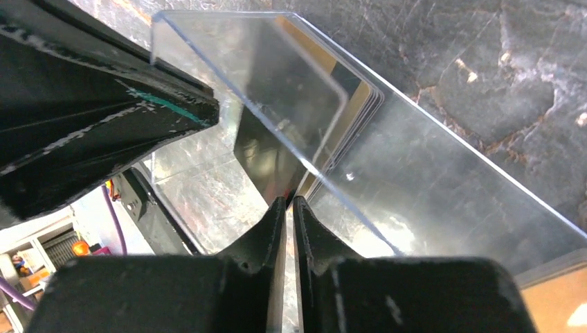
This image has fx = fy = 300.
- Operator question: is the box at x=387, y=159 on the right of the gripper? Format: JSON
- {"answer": true}
